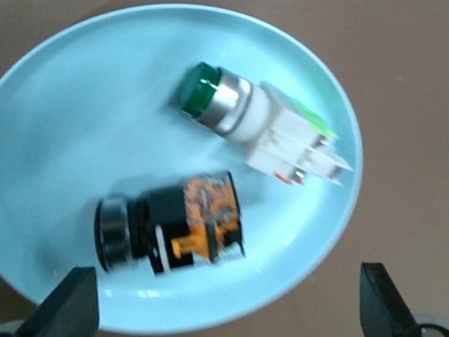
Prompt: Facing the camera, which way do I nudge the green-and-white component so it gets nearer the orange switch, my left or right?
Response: right

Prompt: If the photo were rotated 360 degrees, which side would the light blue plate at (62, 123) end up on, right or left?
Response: left

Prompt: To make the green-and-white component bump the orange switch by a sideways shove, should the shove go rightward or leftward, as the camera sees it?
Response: leftward

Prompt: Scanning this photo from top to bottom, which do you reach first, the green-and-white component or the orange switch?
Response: the green-and-white component

